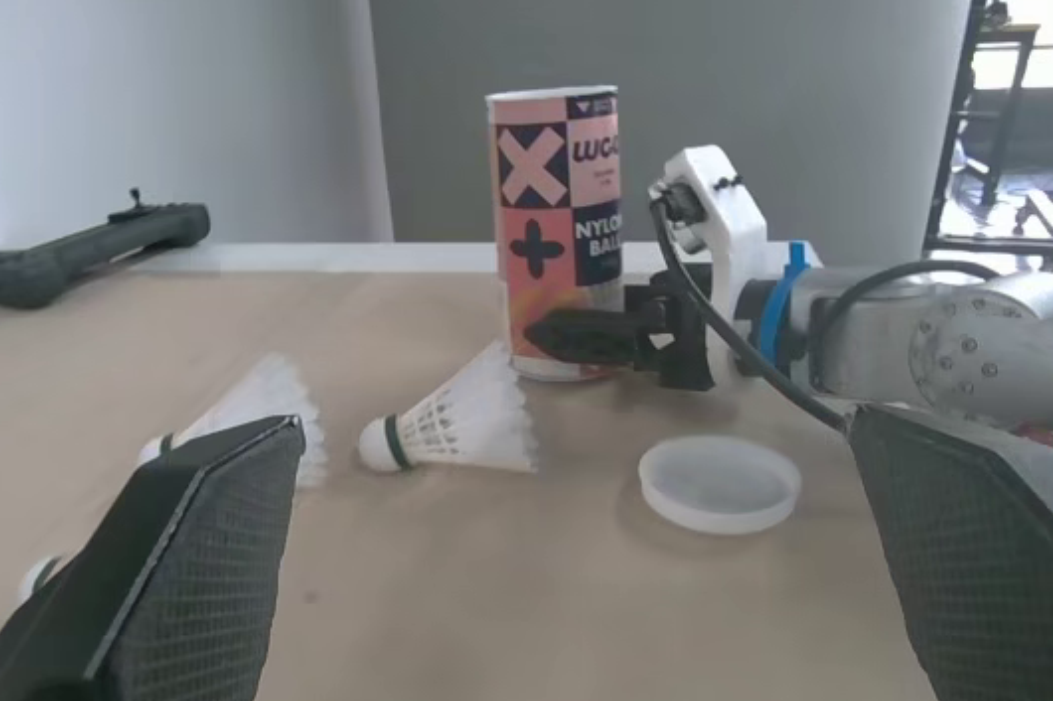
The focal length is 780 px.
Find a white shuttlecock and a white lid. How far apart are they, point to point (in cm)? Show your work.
White shuttlecock: at (473, 423), depth: about 36.9 cm
White lid: at (712, 483), depth: about 35.0 cm
Offset in the image plane: about 11.1 cm
Depth offset = 36.9 - 35.0 = 1.9 cm
Straight-line distance = sqrt(offset in the image plane^2 + depth offset^2) = sqrt(11.1^2 + 1.9^2) = 11.3 cm
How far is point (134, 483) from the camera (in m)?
0.073
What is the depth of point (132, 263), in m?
0.778
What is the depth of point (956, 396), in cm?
32.1
